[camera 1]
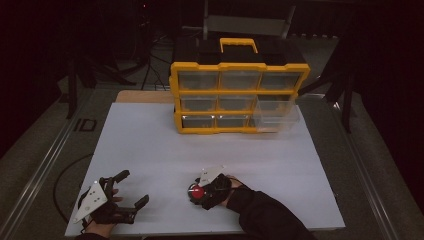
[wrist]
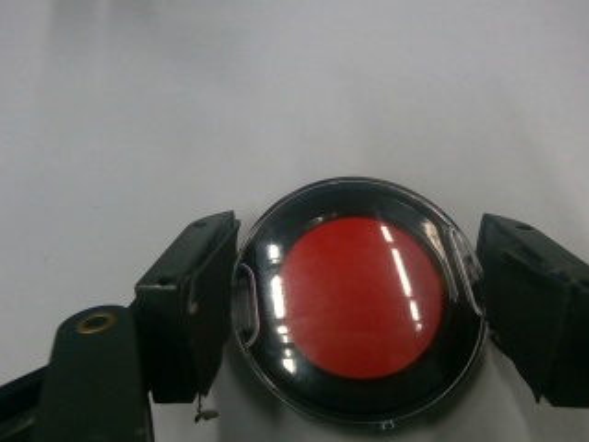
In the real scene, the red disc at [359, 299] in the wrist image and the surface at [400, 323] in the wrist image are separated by 0.4 inches, point to point.
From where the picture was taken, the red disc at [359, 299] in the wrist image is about 3.7 inches away.
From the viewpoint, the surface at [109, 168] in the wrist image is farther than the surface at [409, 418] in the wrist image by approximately 1.7 inches.
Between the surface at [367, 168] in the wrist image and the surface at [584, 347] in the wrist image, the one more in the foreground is the surface at [584, 347] in the wrist image.
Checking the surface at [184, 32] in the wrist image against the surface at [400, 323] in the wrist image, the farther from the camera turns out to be the surface at [184, 32] in the wrist image.
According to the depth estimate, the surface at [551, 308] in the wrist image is 2.5 inches from the camera.
